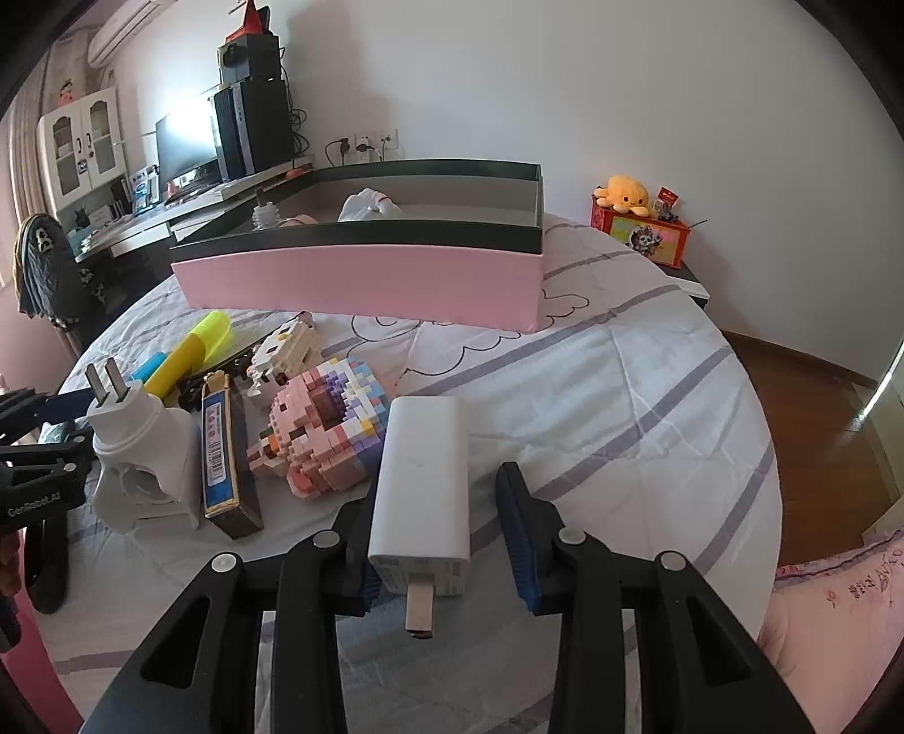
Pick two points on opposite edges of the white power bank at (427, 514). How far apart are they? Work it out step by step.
Physical size ≈ 2.2 cm
Endpoints: (374, 508), (469, 520)
Apparent size = √((469 - 374)² + (520 - 508)²) = 96 px
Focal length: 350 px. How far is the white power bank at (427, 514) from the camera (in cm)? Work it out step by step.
Distance = focal length · physical size / apparent size = 350 · 2.2 / 96 = 8.0 cm
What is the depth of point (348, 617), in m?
0.08
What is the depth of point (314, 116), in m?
0.98
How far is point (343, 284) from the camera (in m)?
0.19
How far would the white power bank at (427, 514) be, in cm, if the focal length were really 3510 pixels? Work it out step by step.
Distance = focal length · physical size / apparent size = 3510 · 2.2 / 96 = 80.4 cm
